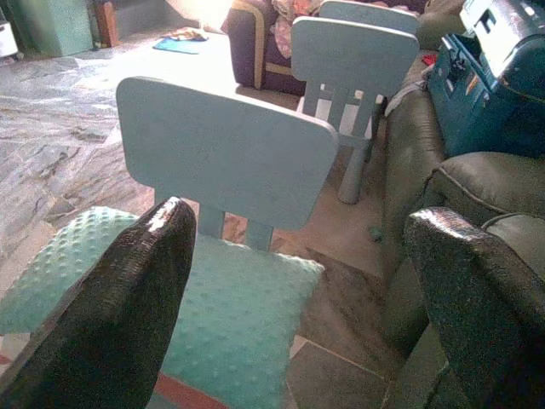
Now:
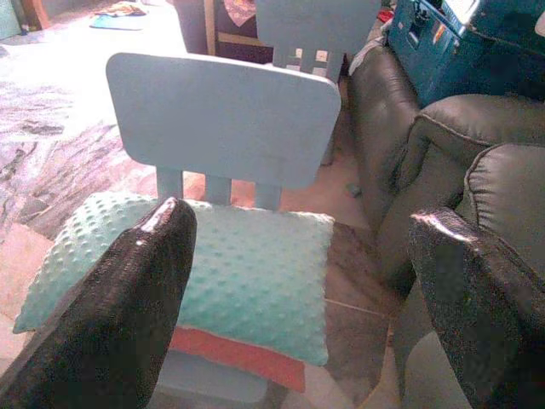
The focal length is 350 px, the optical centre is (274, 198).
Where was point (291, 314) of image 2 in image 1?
[245, 367]
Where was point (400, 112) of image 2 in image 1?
[425, 161]
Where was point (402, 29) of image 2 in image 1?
[441, 75]
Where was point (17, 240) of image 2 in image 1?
[39, 237]
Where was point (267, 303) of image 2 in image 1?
[221, 350]
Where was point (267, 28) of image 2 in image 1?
[300, 63]
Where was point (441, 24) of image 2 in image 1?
[475, 75]
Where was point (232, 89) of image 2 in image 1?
[230, 122]
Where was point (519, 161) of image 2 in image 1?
[529, 237]
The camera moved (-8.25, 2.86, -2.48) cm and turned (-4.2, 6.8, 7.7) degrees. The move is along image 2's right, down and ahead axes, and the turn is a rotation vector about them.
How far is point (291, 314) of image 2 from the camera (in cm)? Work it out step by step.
Match in image 1: (245, 367)
Lens distortion: small
With the camera's turn undone = (245, 367) rotated by (4.2, -6.8, -7.7) degrees = (225, 343)
Shift in x = 225 - 291 = -66 px
Pixels from centre = 225 - 274 = -49 px
Depth = (focal length * move right - pixels from centre * move ahead) / shift = (350 * (-8.25) - (-49) * (-2.48)) / (-66) = (-2887.5 - 121.52) / (-66) = -3009.02 / (-66) = 45.6 cm
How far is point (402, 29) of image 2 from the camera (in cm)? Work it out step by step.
Match in image 1: (441, 75)
Lens distortion: small
With the camera's turn undone = (441, 75) rotated by (4.2, -6.8, -7.7) degrees = (378, 33)
Shift in x = 378 - 402 = -24 px
Pixels from centre = 378 - 274 = 104 px
Depth = (focal length * move right - pixels from centre * move ahead) / shift = (350 * (-8.25) - 104 * (-2.48)) / (-24) = (-2887.5 - (-257.92)) / (-24) = -2629.58 / (-24) = 109.6 cm
